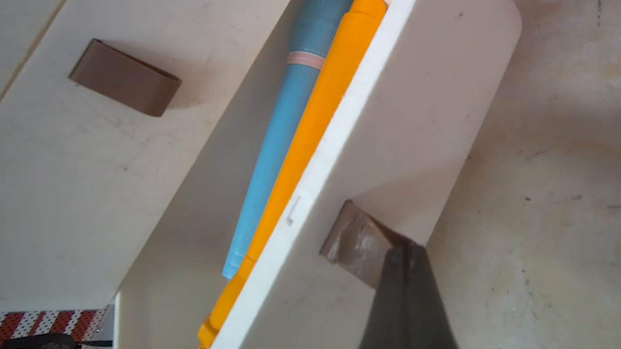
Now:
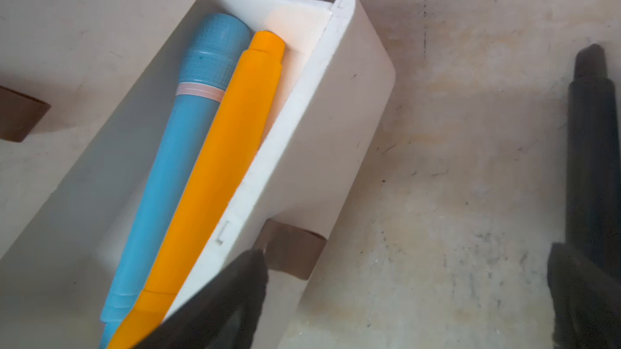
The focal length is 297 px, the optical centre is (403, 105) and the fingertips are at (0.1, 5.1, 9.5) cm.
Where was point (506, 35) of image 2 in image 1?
out of view
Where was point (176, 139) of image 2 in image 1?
[283, 113]
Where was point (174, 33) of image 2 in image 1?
[289, 5]
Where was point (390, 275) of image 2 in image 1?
[534, 337]
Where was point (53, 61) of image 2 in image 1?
[182, 35]
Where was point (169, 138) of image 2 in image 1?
[278, 112]
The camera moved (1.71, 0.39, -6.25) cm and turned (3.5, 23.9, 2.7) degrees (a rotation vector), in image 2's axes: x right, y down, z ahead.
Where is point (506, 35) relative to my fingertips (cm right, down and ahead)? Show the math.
Match in image 1: out of view, so can't triangulate
Estimated depth ~ 30.3 cm
Right of the camera ~ 10.6 cm
Down from the camera ~ -6.6 cm
From the fingertips = (right, down, depth) - fingertips = (10.6, -6.6, 30.3) - (0.1, 5.1, 9.5) = (10.5, -11.7, 20.8) cm
Between the fingers? no
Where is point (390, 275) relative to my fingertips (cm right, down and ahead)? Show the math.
Match in image 1: (534, 337)
Lens distortion: small
Corrected for the turn = (534, 337) rotated by (-3.5, -23.9, -2.7) degrees = (416, 340)
Shift in y = 340 - 275 = 65 px
Pixels from centre = 340 - 105 = 235 px
Depth = (focal length * move down - pixels from centre * move ahead) / shift = (297 * 0.39 - 235 * (-6.25)) / 65 = (115.83 - (-1468.75)) / 65 = 1584.58 / 65 = 24.4 cm
Right of the camera ~ -1.1 cm
Down from the camera ~ 13.0 cm
From the fingertips = (right, down, depth) - fingertips = (-1.1, 13.0, 24.4) - (0.1, 5.1, 9.5) = (-1.2, 7.9, 14.9) cm
Between the fingers? no
